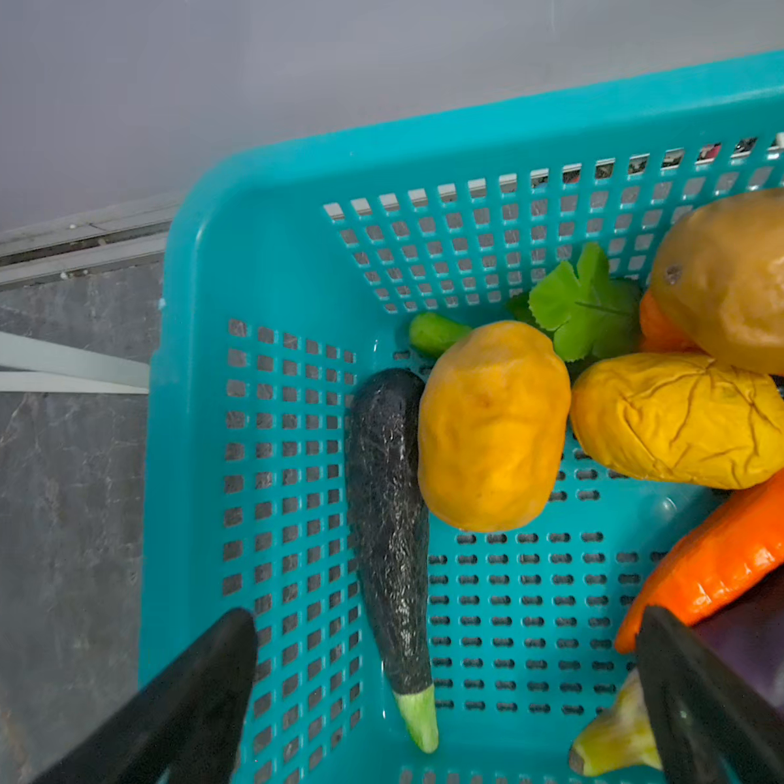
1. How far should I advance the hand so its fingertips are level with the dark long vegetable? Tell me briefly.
Roughly 8.2 centimeters ahead of the tips.
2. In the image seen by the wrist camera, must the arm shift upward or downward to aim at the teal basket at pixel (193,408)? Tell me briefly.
Up, in the image.
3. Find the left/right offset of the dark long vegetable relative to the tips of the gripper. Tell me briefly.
From here, 2.3 centimeters left.
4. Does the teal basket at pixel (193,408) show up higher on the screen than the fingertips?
Yes.
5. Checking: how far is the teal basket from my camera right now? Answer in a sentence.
That's 14.3 centimeters.
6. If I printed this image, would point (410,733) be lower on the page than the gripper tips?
Yes.
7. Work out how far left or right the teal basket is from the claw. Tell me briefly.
Estimate: 8.1 centimeters left.
